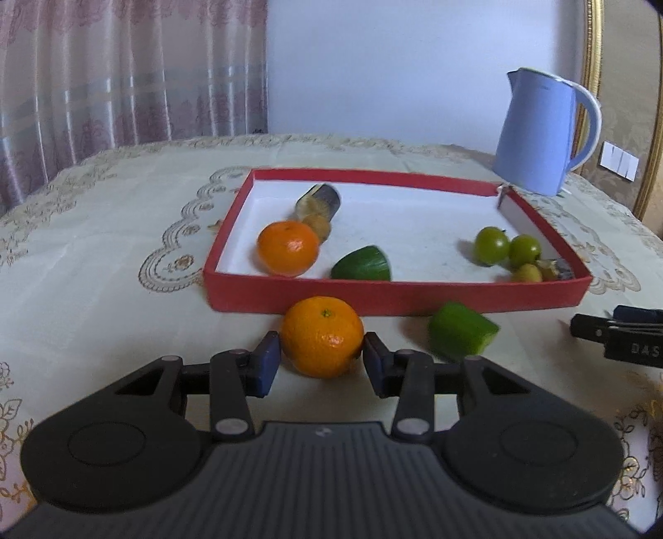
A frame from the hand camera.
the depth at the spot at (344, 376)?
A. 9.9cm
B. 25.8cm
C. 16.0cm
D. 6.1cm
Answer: C. 16.0cm
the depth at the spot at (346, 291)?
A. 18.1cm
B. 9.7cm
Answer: A. 18.1cm
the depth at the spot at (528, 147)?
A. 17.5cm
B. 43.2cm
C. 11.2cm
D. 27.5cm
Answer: B. 43.2cm
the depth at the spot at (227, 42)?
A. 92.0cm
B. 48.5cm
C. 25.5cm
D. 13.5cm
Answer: A. 92.0cm
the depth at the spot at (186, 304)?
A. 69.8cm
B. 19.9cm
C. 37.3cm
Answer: B. 19.9cm
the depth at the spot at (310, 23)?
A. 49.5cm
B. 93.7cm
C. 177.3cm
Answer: B. 93.7cm
